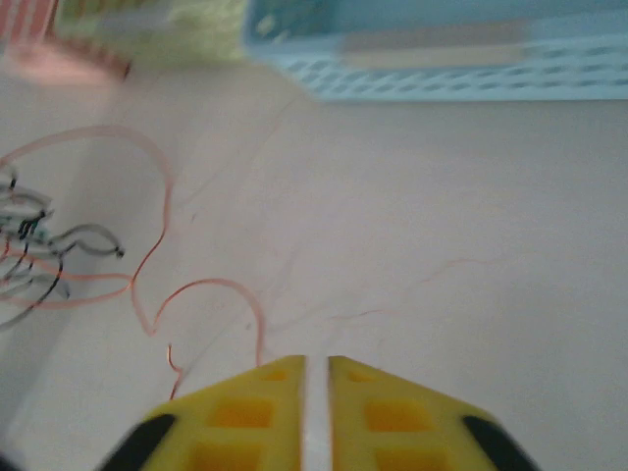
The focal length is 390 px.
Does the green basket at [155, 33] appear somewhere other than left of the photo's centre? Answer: No
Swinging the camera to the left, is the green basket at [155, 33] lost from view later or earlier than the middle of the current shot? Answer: Later
